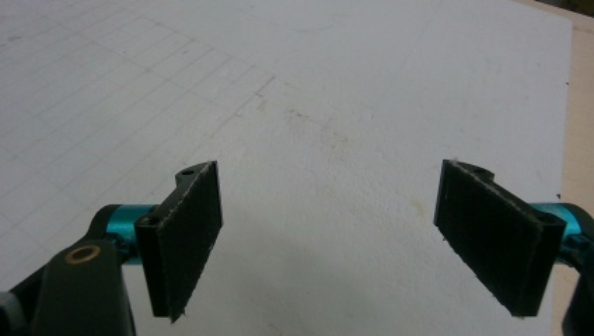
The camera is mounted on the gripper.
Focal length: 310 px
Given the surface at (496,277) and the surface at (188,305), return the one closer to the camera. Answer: surface at (496,277)
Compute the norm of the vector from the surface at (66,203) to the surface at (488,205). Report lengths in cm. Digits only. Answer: 18.3
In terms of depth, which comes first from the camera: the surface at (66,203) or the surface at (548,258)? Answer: surface at (548,258)
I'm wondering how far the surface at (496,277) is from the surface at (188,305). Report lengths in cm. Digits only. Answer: 11.6
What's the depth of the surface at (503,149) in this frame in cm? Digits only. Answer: 19.9
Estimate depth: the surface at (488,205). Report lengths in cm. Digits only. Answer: 7.8
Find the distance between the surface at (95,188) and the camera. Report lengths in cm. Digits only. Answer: 16.0
